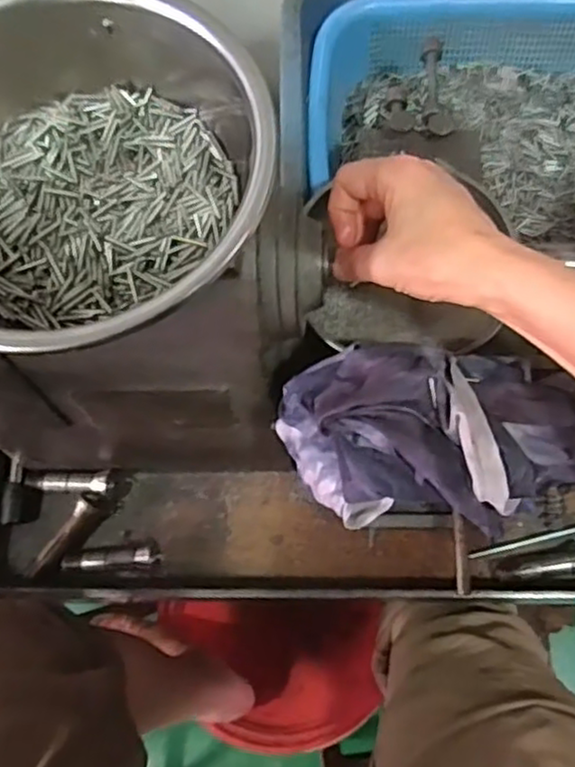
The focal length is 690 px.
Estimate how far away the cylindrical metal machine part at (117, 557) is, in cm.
55.7
